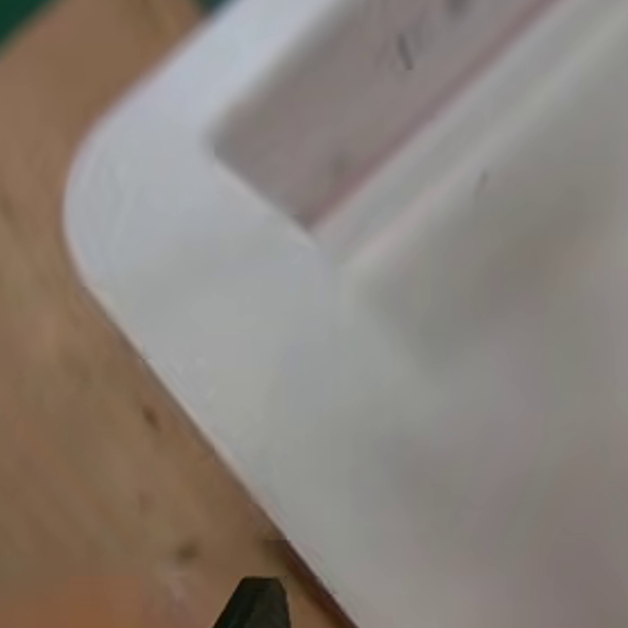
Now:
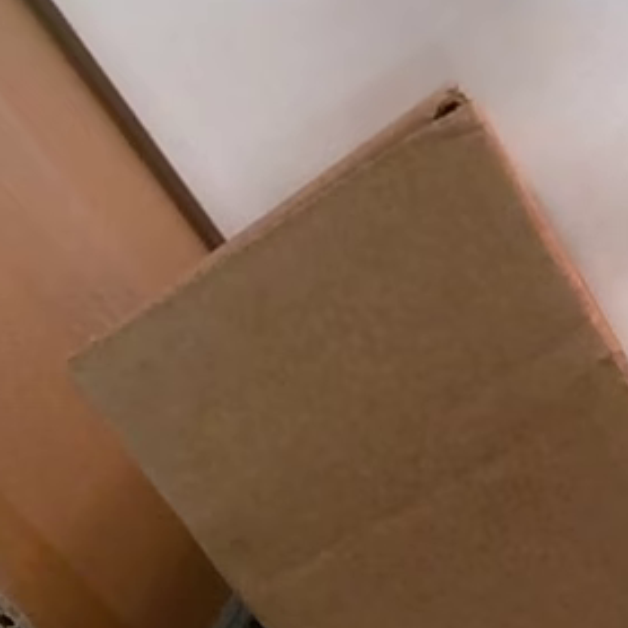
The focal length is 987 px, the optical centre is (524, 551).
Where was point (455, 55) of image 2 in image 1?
out of view
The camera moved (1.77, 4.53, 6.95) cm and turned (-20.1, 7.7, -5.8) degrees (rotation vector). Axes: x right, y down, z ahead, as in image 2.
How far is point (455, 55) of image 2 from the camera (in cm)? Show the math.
Match in image 1: out of view, so can't triangulate
Estimated depth ≈ 31.5 cm
